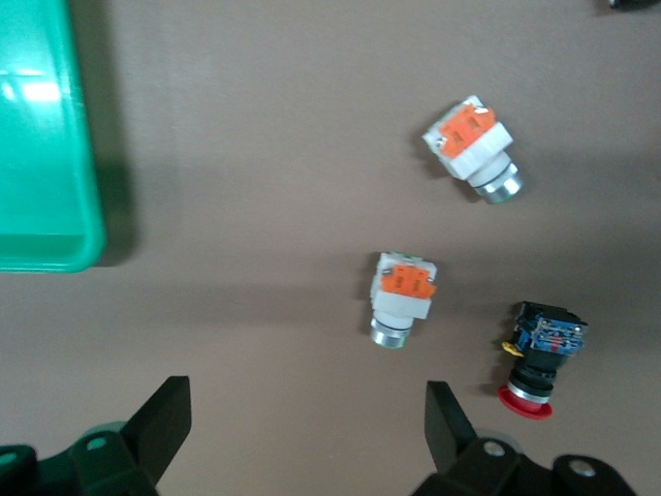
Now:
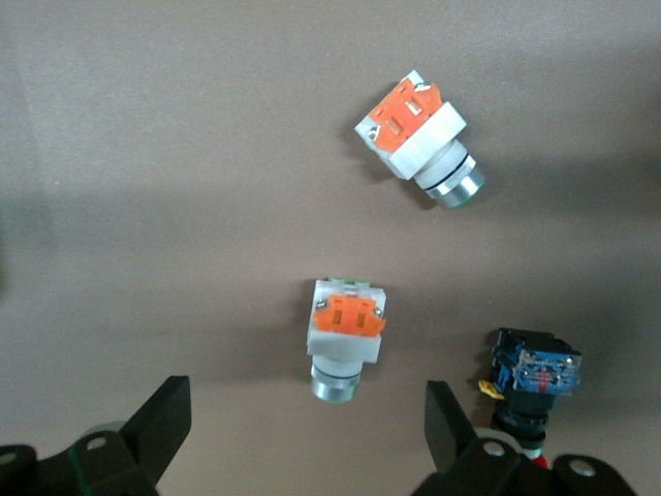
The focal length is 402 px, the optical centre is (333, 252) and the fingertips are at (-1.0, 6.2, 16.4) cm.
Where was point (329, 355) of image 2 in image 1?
[389, 311]
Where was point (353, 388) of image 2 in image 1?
[405, 338]
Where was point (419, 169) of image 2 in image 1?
[472, 172]
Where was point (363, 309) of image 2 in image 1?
[419, 277]
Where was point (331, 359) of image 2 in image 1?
[390, 314]
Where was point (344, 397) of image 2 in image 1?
[397, 344]
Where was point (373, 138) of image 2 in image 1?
[438, 147]
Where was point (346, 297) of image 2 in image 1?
[407, 267]
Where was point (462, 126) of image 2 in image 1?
[509, 141]
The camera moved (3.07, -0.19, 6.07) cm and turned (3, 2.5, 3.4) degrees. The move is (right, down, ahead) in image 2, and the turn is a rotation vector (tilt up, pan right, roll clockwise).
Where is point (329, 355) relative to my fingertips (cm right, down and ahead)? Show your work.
Match in image 1: (389, 311)
Lens distortion: small
With the camera's turn undone = (389, 311) rotated by (-3, -2.5, -3.4) degrees = (376, 329)
Disparity in x = 376 - 329 = 47 px
Pixels from centre = 376 - 333 = 43 px
Depth = (focal length * move right - pixels from centre * move ahead) / disparity = (402 * 3.07 - 43 * 6.07) / 47 = (1234.14 - 261.01) / 47 = 973.13 / 47 = 20.7 cm
Right of the camera = (x - centre x) * depth / focal length = (329 - 333) * 20.7 / 402 = -0.2 cm
Down from the camera = (y - centre y) * depth / focal length = (355 - 252) * 20.7 / 402 = 5.3 cm
From the fingertips = (right, down, depth) - fingertips = (-0.2, 5.3, 20.7) - (-1.0, 6.2, 16.4) = (0.8, -0.9, 4.3) cm
Between the fingers? no
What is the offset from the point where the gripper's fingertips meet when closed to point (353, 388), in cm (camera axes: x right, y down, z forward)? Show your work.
Match in image 1: (405, 338)
Lens distortion: small
With the camera's turn undone = (405, 338) rotated by (-3, -2.5, -3.4) degrees = (393, 356)
Disparity in x = 393 - 353 = 40 px
Pixels from centre = 393 - 333 = 60 px
Depth = (focal length * move right - pixels from centre * move ahead) / disparity = (402 * 3.07 - 60 * 6.07) / 40 = (1234.14 - 364.2) / 40 = 869.94 / 40 = 21.7 cm
Right of the camera = (x - centre x) * depth / focal length = (353 - 333) * 21.7 / 402 = 1.1 cm
Down from the camera = (y - centre y) * depth / focal length = (388 - 252) * 21.7 / 402 = 7.3 cm
From the fingertips = (right, down, depth) - fingertips = (1.1, 7.3, 21.7) - (-1.0, 6.2, 16.4) = (2.1, 1.1, 5.3) cm
Between the fingers? no
